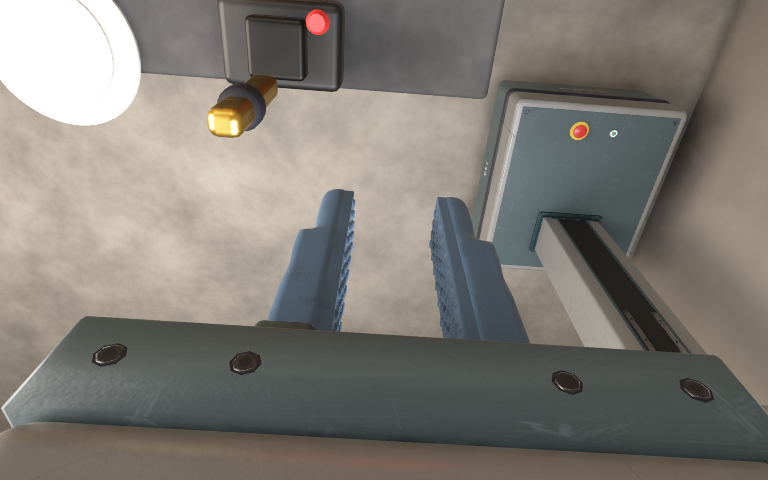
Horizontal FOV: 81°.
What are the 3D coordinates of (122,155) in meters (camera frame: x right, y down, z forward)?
(-0.862, -0.279, 1.493)

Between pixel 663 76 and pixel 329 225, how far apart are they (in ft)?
5.090

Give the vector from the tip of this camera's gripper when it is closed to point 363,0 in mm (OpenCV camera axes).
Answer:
(-27, -265, 353)

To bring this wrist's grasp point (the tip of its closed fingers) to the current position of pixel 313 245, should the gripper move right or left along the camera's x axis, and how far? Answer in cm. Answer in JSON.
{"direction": "left", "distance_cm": 2.3}

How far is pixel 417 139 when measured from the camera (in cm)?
145.2

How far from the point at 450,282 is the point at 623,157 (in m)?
1.267

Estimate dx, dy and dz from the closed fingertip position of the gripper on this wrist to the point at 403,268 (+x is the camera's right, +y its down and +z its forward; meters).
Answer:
(0.070, 0.116, 1.545)

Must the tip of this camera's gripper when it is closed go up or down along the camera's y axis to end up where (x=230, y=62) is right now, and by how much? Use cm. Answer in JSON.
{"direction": "up", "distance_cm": 18.4}

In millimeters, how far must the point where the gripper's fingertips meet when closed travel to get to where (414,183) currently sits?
1382

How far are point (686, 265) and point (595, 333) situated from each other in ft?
2.159

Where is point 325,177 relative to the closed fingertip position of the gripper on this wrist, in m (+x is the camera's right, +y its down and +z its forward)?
(-0.200, -0.202, 1.360)

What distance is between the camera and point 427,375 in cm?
7.1

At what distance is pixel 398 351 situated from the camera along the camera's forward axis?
74mm

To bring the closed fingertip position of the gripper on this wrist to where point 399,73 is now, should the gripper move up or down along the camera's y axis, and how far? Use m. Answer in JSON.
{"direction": "up", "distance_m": 0.197}

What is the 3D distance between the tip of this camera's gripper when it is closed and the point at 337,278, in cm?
5.6

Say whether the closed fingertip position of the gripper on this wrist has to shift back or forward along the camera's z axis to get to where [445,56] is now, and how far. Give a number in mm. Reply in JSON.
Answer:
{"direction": "forward", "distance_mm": 382}

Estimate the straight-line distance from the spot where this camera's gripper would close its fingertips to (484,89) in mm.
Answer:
457

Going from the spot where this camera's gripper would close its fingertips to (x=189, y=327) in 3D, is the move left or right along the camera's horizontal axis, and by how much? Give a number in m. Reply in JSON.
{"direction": "left", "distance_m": 0.036}

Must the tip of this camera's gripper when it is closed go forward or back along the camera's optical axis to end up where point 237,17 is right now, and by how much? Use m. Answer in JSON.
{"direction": "forward", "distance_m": 0.302}

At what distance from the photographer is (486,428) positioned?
0.207 ft
